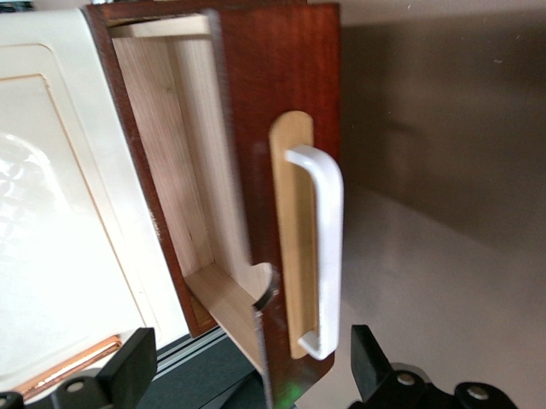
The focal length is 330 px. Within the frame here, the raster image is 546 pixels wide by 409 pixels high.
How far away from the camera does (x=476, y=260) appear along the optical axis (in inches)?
11.41

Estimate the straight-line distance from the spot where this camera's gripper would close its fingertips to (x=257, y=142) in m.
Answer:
0.09

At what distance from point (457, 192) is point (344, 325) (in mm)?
307

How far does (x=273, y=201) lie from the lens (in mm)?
201

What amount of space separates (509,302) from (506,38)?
20.7cm

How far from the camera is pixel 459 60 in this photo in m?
0.24

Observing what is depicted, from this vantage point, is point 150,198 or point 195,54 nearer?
point 195,54

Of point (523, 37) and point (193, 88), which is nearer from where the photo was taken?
point (523, 37)

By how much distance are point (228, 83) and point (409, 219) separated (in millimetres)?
246

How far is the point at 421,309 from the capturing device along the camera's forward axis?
14.41 inches

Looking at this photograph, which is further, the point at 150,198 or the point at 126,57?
the point at 150,198

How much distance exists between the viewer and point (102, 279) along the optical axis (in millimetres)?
311

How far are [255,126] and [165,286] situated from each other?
9.58 inches

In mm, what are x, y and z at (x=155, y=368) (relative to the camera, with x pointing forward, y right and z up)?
(146, -53, -71)

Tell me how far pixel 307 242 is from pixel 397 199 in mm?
152

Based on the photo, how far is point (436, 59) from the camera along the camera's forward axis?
25.4 centimetres

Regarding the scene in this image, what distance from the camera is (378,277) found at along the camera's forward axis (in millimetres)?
404

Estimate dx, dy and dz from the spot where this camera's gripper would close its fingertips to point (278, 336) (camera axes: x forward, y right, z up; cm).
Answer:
(9.8, 1.4, -4.8)

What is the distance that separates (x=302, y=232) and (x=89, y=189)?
0.612 feet

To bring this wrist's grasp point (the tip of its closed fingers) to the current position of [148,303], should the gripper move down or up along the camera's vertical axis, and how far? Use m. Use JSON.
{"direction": "down", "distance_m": 0.047}

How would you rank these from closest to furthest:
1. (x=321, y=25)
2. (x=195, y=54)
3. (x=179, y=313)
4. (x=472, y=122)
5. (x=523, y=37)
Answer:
(x=321, y=25)
(x=523, y=37)
(x=472, y=122)
(x=195, y=54)
(x=179, y=313)

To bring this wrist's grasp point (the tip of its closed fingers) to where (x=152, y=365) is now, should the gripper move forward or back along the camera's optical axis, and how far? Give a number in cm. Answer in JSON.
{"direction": "back", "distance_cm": 2.1}

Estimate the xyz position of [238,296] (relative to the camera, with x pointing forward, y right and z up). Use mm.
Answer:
(421, -47, -111)

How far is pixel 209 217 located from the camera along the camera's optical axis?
39.2 cm

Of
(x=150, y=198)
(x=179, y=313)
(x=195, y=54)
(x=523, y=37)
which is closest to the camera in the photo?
(x=523, y=37)

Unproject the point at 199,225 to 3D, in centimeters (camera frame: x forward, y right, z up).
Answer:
(40.3, -9.3, -1.9)

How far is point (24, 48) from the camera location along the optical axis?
22.5 cm
